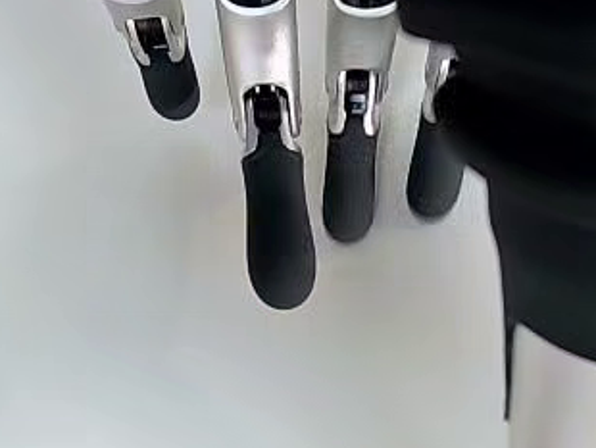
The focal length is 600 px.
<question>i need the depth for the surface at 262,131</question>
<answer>15.0 centimetres</answer>
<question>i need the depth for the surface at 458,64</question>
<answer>6.5 centimetres</answer>
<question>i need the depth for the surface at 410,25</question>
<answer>6.4 centimetres</answer>
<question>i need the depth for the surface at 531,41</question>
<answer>5.0 centimetres</answer>
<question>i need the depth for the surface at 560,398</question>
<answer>7.0 centimetres</answer>
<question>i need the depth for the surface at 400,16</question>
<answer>6.5 centimetres</answer>
